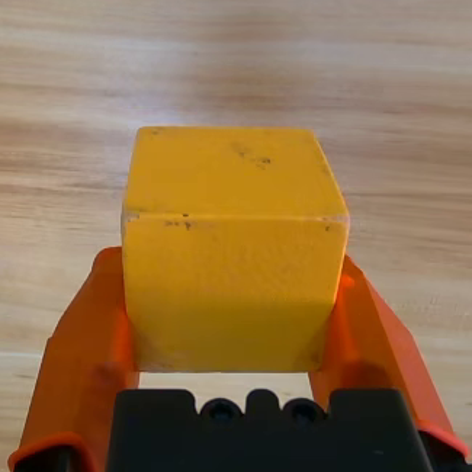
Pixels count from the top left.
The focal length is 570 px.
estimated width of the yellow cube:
4.3 cm
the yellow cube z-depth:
10.7 cm
